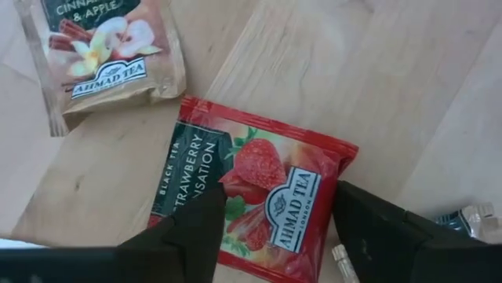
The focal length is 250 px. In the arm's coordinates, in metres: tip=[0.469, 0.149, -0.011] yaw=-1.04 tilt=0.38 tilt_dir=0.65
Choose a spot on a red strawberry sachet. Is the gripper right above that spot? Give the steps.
Red strawberry sachet: pixel (259, 197)
Where the gripper would land: (276, 188)
Offset right in the image ~ -0.007 m
Offset up in the image ~ 0.000 m
Image right, in the arm's axes = (cos(yaw), sin(yaw)) = (cos(-1.04), sin(-1.04)) = (0.506, -0.862)
Image up, in the arm's axes = (-sin(yaw), cos(yaw)) = (0.862, 0.506)
Move = offset right * image right + offset up * image up = -0.007 * (0.506, -0.862) + 0.000 * (0.862, 0.506) = (-0.004, 0.006) m
New position = tip + move = (0.469, 0.149) + (-0.004, 0.006) = (0.465, 0.155) m
Distance to move = sqrt((-0.004)**2 + 0.006**2) = 0.007 m
Lined up (within 0.02 m)? 0.007 < 0.02, so yes
